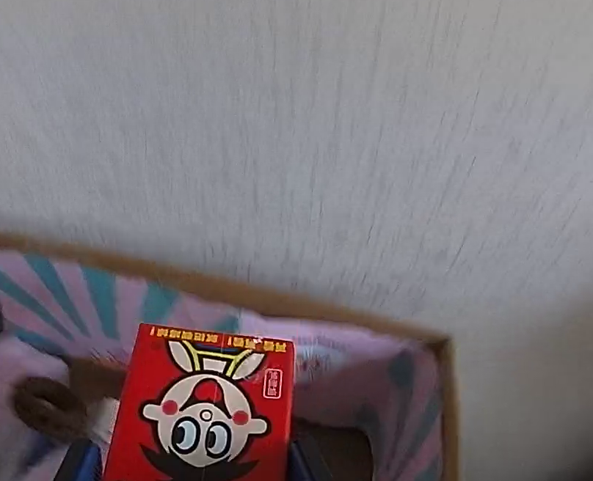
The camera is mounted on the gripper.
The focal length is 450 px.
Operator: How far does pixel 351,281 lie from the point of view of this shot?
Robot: 20.6 cm
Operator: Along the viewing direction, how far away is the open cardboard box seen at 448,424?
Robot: 17.0 cm
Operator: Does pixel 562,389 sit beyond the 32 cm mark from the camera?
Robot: No
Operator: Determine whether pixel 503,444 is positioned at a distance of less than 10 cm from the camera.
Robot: No
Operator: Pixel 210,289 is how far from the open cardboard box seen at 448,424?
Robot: 12.2 cm
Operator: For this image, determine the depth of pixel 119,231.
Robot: 19.6 cm
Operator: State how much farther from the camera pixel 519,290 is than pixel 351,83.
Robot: 5.0 cm
